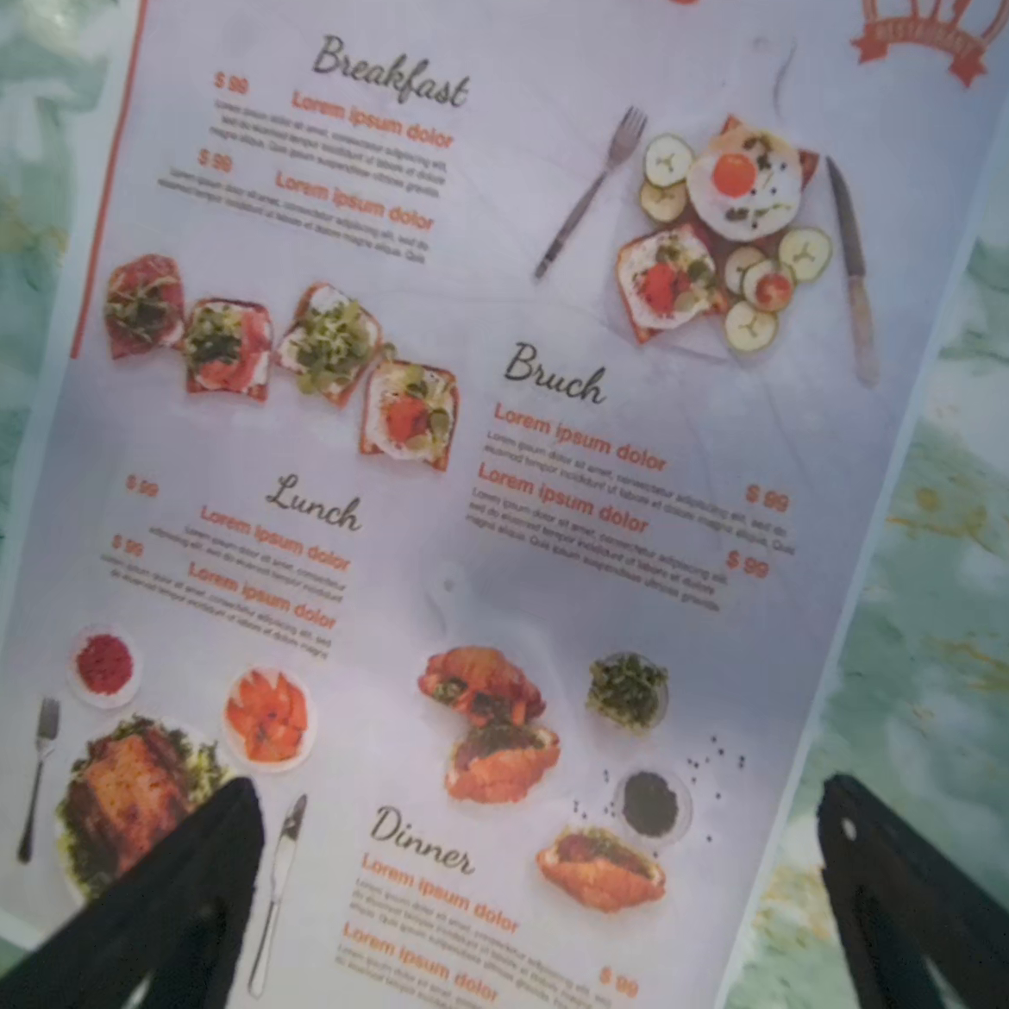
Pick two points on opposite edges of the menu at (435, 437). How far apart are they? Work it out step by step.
Physical size ~ 20.5 cm
Opposite edges: (70, 343), (863, 549)
Size in the image = sqrt((863 - 70)**2 + (549 - 343)**2) = 819 px
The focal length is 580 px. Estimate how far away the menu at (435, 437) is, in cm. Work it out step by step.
Depth = focal length * physical size / size in the image = 580 * 20.5 / 819 = 14.5 cm
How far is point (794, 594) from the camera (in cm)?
13.1
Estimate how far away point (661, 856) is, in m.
0.14
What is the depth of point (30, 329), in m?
0.16
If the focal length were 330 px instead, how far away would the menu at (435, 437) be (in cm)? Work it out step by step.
Depth = focal length * physical size / size in the image = 330 * 20.5 / 819 = 8.3 cm
